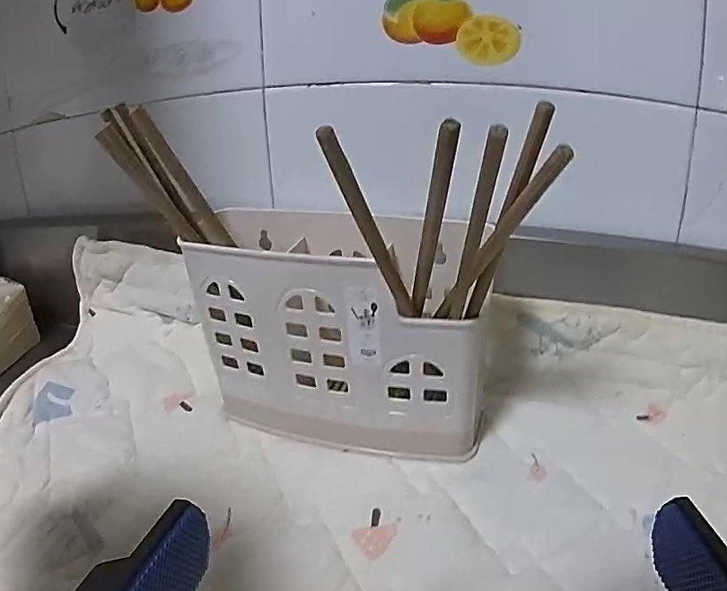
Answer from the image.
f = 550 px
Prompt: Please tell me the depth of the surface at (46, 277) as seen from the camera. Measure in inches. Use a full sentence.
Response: From where the picture was taken, the surface at (46, 277) is about 21.7 in away.

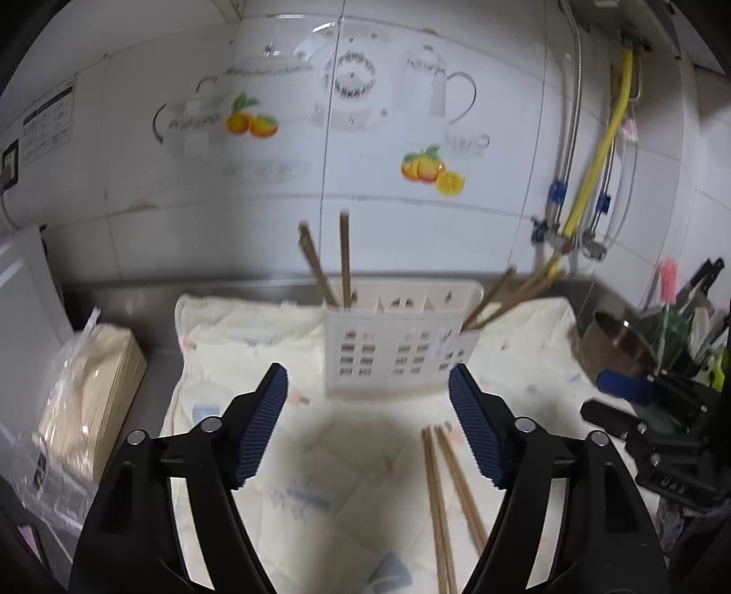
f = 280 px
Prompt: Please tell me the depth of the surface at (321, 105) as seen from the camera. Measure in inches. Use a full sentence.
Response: From where the picture was taken, the surface at (321, 105) is about 11.0 in away.

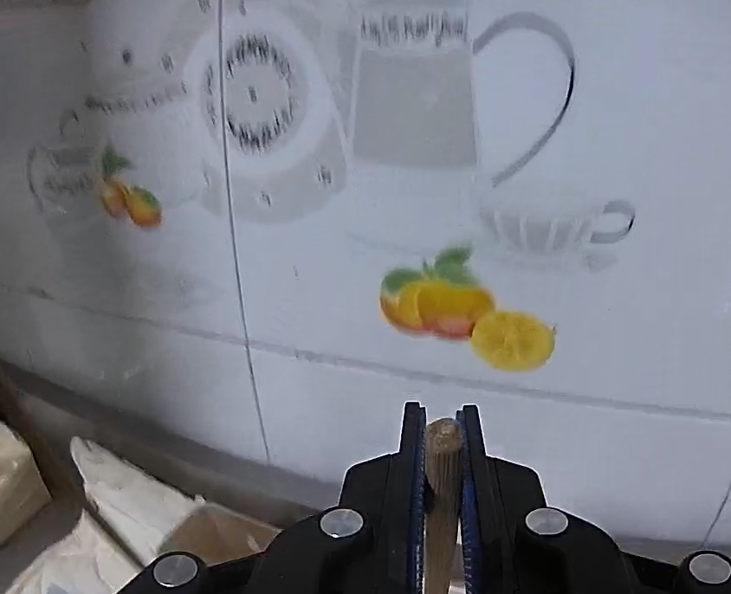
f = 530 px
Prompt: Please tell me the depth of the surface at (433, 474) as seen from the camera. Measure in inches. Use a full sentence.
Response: From where the picture was taken, the surface at (433, 474) is about 4.4 in away.

